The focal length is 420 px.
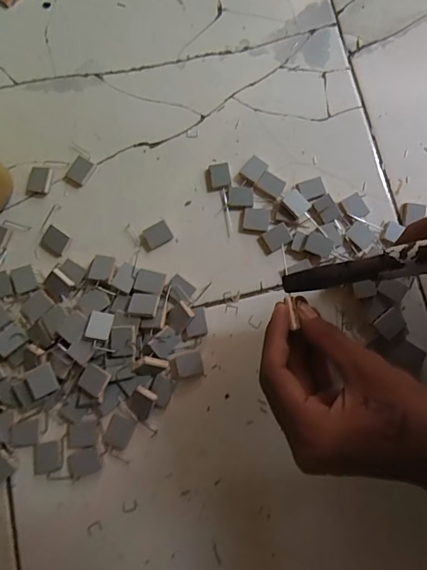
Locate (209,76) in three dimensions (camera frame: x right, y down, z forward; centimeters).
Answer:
(-0.4, -21.5, 40.7)

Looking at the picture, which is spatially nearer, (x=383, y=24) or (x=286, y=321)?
(x=286, y=321)

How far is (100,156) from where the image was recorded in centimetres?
41.5

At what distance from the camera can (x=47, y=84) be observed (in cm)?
42.6

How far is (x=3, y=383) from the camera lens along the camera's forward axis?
40.4 cm

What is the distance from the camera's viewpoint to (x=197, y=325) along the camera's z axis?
39.6 centimetres

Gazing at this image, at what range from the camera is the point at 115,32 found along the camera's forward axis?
0.415 meters

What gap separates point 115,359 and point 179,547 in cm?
16.6

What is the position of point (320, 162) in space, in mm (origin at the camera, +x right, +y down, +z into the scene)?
(106, -122, 391)

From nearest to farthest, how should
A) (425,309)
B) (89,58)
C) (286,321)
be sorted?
1. (286,321)
2. (425,309)
3. (89,58)

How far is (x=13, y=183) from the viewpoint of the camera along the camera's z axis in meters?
0.422

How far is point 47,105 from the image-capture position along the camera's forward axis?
1.391 ft

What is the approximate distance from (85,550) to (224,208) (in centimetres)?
31.4

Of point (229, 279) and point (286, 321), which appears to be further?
point (229, 279)

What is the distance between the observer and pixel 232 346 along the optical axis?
39.6 cm

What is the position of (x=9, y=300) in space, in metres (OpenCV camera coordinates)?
(-0.185, 0.011, 0.413)

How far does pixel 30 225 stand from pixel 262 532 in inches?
13.60

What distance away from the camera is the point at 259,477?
0.390 m

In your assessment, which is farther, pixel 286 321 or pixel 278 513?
pixel 278 513

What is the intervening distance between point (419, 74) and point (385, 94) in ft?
0.155

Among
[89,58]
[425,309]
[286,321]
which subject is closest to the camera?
[286,321]

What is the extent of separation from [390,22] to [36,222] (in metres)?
0.413

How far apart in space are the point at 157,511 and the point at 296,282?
0.239 meters
